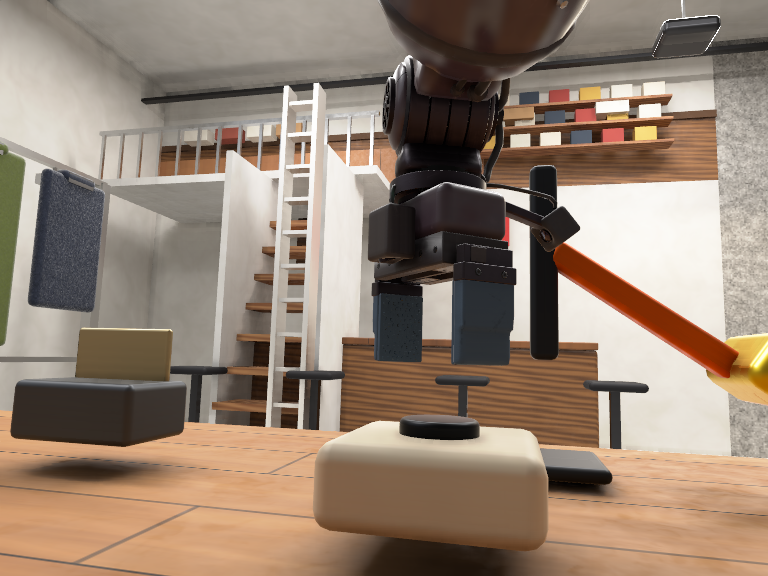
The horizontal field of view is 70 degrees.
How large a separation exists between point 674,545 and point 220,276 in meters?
4.45

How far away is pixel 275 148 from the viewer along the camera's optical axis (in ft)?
23.67

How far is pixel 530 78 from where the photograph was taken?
6561mm

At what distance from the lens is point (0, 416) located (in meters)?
0.96

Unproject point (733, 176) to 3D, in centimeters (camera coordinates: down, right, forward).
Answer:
(-119.8, 375.7, 591.1)

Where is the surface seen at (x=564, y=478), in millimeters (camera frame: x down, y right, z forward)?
(184, 175, 532)

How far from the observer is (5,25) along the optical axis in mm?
5278

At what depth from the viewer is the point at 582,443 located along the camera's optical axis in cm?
430.7

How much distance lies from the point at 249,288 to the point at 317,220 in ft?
3.68

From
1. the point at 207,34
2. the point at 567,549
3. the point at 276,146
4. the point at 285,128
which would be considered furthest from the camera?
the point at 276,146

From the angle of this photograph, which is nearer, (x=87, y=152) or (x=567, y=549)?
(x=567, y=549)

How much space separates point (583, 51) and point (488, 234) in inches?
275.56

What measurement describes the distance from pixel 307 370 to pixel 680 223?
444.5 cm

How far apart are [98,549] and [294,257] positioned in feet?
16.82

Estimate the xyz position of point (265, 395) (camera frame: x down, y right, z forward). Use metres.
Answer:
(0.969, -1.068, 4.958)

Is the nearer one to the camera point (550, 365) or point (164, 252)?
point (550, 365)

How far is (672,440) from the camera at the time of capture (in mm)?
5729

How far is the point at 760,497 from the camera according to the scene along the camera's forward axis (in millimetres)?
529

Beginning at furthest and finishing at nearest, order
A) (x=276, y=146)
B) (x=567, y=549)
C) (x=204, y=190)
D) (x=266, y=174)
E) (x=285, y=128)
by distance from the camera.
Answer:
(x=276, y=146), (x=204, y=190), (x=266, y=174), (x=285, y=128), (x=567, y=549)

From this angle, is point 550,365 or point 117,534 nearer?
point 117,534

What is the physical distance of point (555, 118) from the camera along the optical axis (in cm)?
619.6

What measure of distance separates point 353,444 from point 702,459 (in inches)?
24.64

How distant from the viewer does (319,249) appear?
437.2 cm
